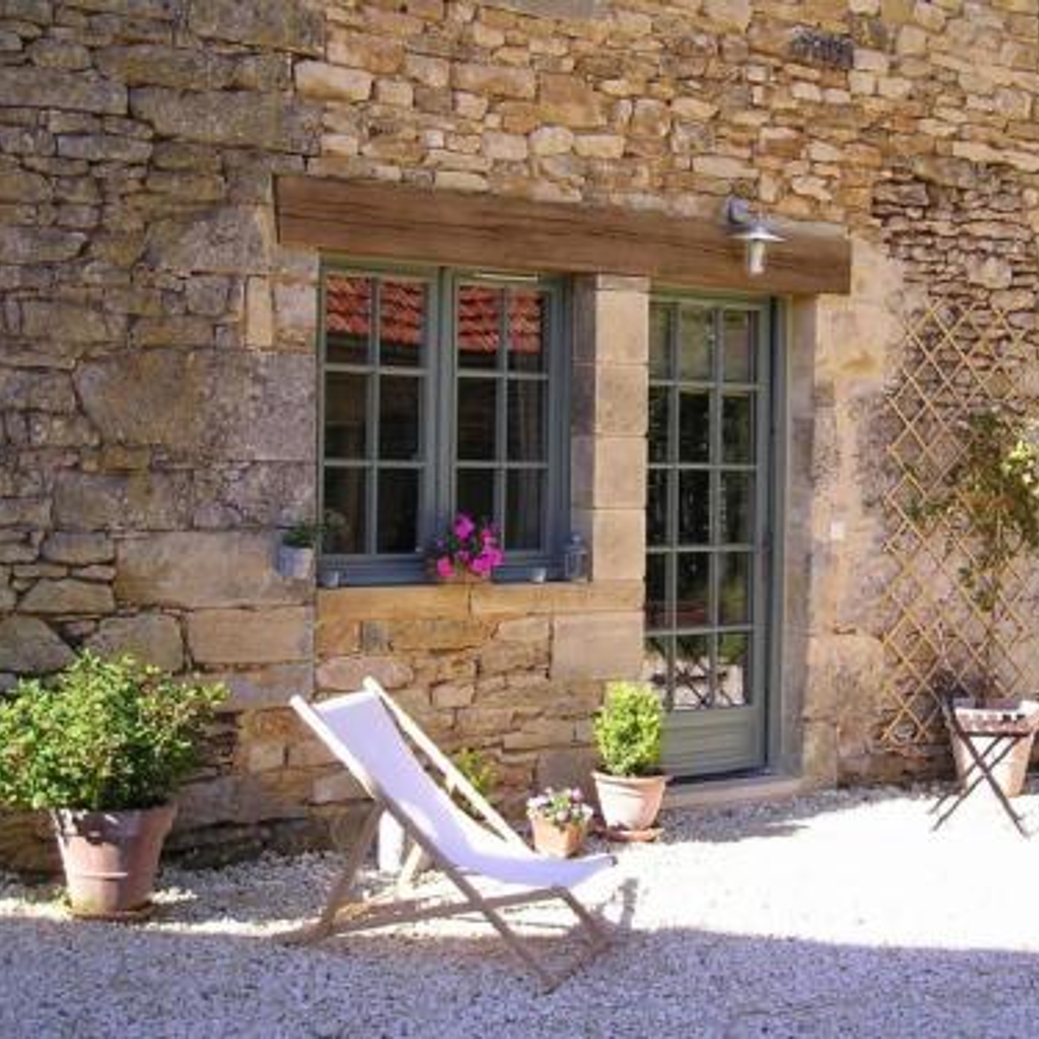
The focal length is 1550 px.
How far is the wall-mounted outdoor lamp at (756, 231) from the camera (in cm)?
652.7
